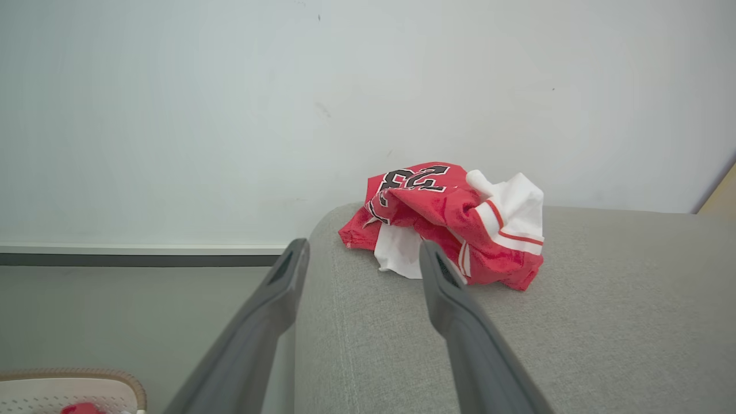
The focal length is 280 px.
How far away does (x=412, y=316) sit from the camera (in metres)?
0.26

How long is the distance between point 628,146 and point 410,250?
0.85m

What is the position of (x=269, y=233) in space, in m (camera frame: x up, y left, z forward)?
(-0.013, 0.251, 0.726)

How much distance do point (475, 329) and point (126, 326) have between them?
754mm

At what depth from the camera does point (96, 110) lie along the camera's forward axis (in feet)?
1.70

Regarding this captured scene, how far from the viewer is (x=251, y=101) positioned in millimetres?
558

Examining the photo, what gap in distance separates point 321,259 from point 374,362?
170 mm

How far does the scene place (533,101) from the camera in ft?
2.12

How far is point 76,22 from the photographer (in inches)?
17.35

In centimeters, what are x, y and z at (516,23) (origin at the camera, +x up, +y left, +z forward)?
(41.5, -30.0, 55.2)

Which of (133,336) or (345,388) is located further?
(133,336)

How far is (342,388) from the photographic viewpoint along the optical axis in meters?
0.23

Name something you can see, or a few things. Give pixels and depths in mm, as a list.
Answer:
- jersey (443, 221): 225 mm
- seat (604, 322): 251 mm

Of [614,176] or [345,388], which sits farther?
[614,176]

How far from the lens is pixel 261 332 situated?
7.3 centimetres

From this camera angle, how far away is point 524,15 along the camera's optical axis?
54.6 centimetres

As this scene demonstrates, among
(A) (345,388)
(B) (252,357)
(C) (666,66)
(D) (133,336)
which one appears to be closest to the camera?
(B) (252,357)

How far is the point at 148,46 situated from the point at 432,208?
0.59 metres
